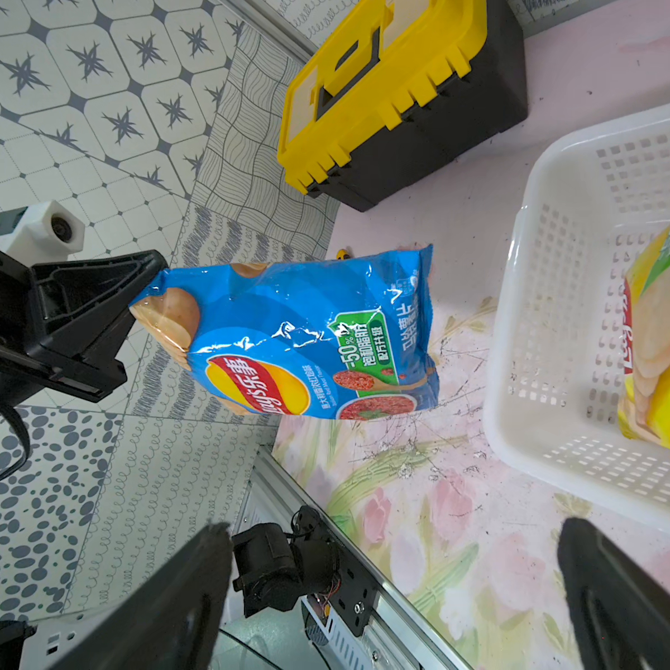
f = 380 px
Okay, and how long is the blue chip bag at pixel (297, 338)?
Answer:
In the real world, the longest dimension of the blue chip bag at pixel (297, 338) is about 7.1 in.
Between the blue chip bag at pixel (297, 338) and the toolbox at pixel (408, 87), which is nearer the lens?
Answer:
Of the two, the toolbox at pixel (408, 87) and the blue chip bag at pixel (297, 338), the one nearest the camera is the blue chip bag.
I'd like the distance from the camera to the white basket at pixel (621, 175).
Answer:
The white basket at pixel (621, 175) lies at roughly 12.9 in from the camera.
